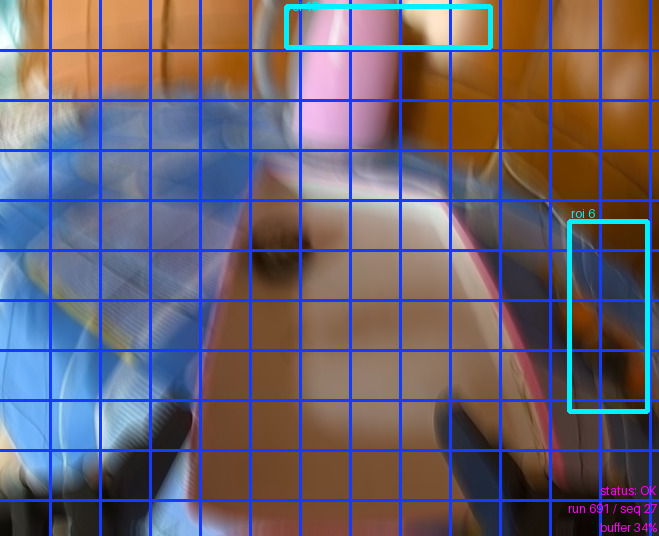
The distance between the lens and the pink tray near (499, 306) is 21.2 centimetres.
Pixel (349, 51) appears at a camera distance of 32.8 centimetres.
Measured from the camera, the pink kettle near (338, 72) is 34.4 centimetres away.
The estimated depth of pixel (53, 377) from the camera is 15.1 centimetres.
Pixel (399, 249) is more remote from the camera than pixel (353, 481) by 14.8 centimetres.
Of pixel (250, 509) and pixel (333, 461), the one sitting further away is pixel (333, 461).
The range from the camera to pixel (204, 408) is 12.8 centimetres.
